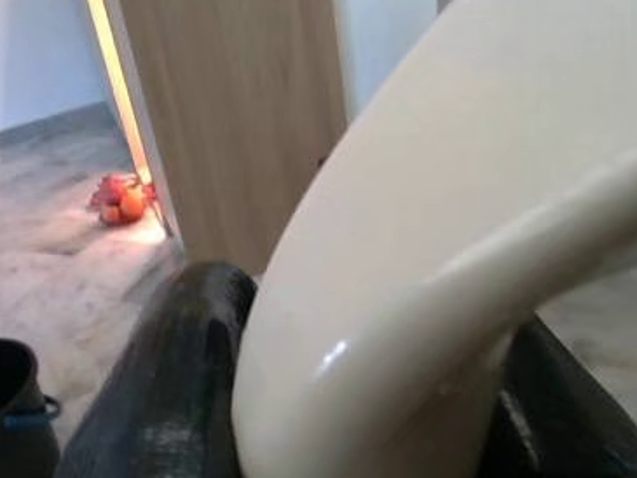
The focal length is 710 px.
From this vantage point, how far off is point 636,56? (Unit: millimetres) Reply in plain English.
The z-distance from the camera to point 636,56 is 63mm.

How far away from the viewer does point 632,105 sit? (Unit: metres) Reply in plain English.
The estimated depth of point 632,105 from the camera is 0.062m.

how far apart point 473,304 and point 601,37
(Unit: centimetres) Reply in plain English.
Between point 473,304 and point 601,37, the distance is 2.5cm.

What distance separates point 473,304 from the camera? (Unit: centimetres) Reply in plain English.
The camera sees point 473,304 at a depth of 6.6cm.

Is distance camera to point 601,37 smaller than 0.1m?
Yep

